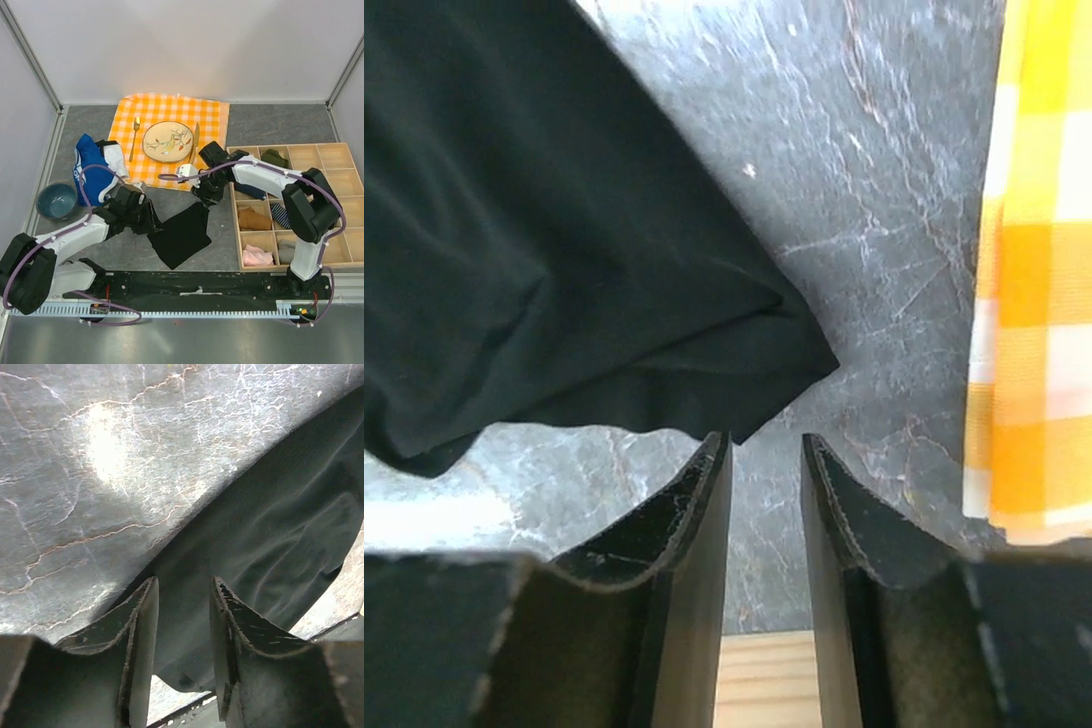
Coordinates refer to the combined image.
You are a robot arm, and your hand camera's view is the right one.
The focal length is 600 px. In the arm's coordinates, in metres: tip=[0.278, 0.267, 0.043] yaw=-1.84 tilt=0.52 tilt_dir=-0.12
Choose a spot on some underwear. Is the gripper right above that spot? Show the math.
Underwear: pixel (488, 228)
Spot straight below the gripper: (773, 408)
Error right in the image ≈ -0.078 m
Error up in the image ≈ 0.050 m
Image right, in the arm's axes = (cos(yaw), sin(yaw)) = (cos(-1.84), sin(-1.84)) = (-0.266, -0.964)
Image up, in the arm's axes = (-sin(yaw), cos(yaw)) = (0.964, -0.266)
Move = error right × image right + error up × image up = -0.078 × (-0.266, -0.964) + 0.050 × (0.964, -0.266) = (0.069, 0.062) m
Target = tip + move = (0.278, 0.267) + (0.069, 0.062) = (0.347, 0.329) m
Distance to move = √(0.069² + 0.062²) = 0.093 m
Lined up (within 0.02 m)? 0.093 ≥ 0.02, so no
